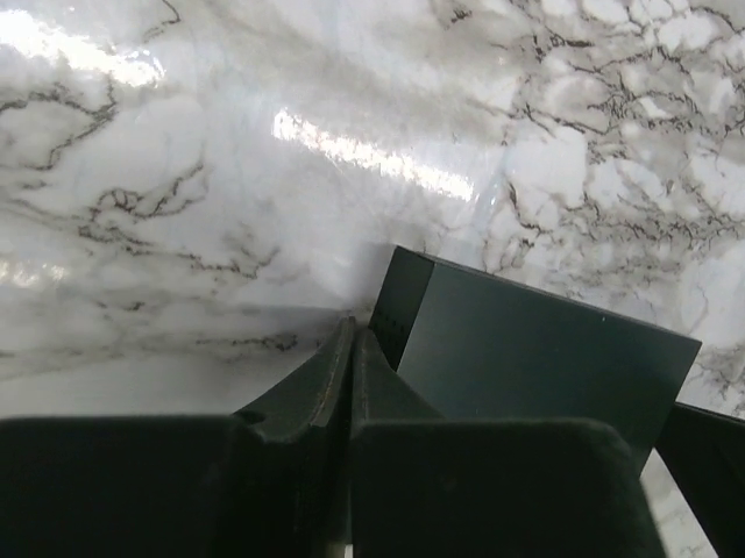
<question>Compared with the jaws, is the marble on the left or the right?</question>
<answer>Left for the marble.</answer>
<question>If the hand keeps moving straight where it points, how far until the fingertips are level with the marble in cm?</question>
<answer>That'd be 2.4 centimeters.</answer>
